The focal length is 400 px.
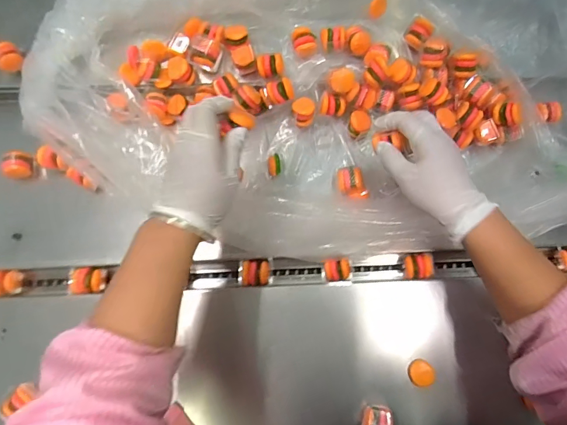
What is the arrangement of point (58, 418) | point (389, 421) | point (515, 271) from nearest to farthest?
point (58, 418) → point (515, 271) → point (389, 421)

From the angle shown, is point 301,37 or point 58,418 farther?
point 301,37

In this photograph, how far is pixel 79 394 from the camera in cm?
28.7

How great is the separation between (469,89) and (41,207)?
130.1cm

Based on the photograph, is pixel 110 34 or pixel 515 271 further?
pixel 110 34

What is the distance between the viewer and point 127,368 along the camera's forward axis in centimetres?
30.3

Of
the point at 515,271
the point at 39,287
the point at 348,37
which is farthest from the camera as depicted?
the point at 39,287

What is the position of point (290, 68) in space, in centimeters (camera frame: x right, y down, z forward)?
(1.1, -19.4, 53.3)

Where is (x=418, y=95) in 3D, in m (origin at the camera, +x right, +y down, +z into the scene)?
(0.171, -0.147, 0.482)

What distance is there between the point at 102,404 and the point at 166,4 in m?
0.420

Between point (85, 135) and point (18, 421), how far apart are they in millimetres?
305

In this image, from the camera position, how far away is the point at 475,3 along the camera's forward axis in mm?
537

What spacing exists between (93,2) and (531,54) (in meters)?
0.571

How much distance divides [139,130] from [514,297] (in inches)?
17.55

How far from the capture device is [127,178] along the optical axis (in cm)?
48.9

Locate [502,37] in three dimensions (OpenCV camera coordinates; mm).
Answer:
(312, -250, 531)

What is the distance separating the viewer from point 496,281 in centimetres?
36.0

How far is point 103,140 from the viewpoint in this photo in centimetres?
48.7

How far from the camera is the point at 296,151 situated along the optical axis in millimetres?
529

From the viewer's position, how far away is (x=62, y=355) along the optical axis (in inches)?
12.48

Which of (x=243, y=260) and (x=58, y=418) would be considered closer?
(x=58, y=418)

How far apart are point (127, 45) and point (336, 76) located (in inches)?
10.47

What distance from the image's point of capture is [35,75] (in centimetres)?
49.9
